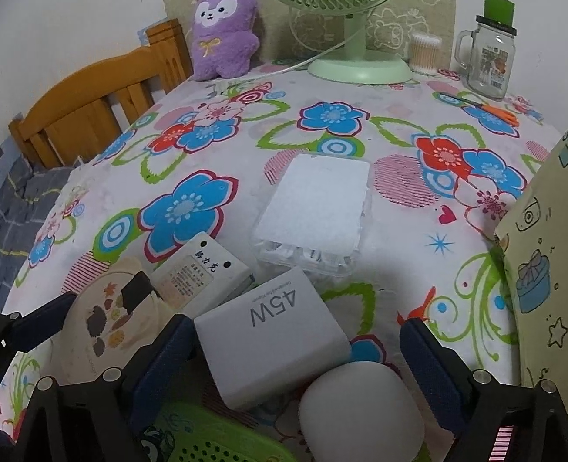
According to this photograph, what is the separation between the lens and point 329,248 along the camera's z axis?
123 mm

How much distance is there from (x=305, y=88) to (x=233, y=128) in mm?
131

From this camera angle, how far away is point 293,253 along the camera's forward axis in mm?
131

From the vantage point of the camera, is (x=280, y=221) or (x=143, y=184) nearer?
(x=280, y=221)

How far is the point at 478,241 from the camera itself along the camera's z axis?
14.5cm

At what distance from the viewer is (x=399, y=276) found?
0.456ft

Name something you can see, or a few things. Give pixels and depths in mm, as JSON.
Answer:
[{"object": "white egg-shaped case", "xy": [361, 422], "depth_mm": 80}]

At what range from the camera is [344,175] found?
15.4 centimetres

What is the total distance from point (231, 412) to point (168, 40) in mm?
623

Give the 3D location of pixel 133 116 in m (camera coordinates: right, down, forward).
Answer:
(-0.407, -0.312, 0.593)

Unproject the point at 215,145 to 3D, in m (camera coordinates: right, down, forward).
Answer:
(-0.069, -0.086, 0.257)

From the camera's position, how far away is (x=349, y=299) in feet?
0.443

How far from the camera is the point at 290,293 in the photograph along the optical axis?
11.4cm

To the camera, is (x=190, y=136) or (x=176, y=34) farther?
(x=176, y=34)

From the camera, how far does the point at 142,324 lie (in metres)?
0.108

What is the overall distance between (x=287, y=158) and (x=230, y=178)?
5.0 cm

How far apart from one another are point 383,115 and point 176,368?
29.2 cm
